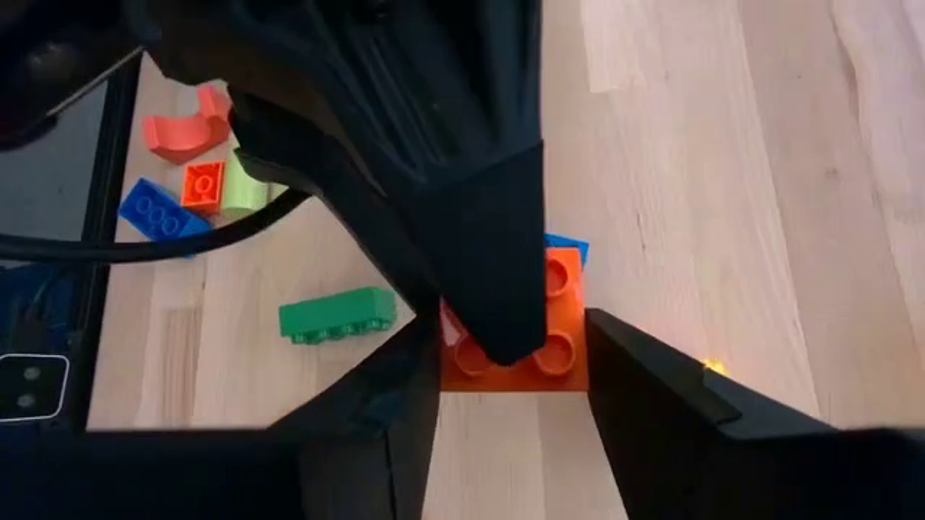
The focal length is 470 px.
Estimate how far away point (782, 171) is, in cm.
26.2
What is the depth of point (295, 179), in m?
0.128
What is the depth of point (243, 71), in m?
0.078
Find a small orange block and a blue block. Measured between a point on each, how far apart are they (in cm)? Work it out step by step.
Small orange block: at (204, 174), depth ≈ 33.2 cm
Blue block: at (165, 221), depth ≈ 32.9 cm
Gap in the image plane ≈ 4.3 cm
Depth gap = 33.2 - 32.9 = 0.3 cm
Total distance = √(gap in the image plane² + depth gap²) = √(4.3² + 0.3²) = 4.3 cm
